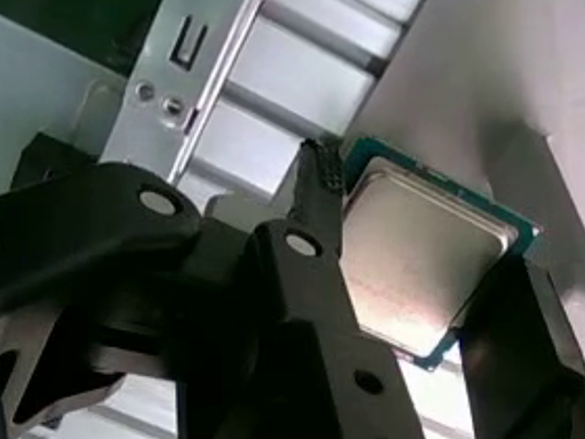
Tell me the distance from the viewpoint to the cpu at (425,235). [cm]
14.9 cm.
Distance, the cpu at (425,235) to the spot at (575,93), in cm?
23.0 cm.
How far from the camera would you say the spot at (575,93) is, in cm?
35.0 cm.
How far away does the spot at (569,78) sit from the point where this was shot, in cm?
34.8 cm.
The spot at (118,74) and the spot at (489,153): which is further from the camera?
The spot at (489,153).
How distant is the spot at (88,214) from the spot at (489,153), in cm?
28.5 cm.
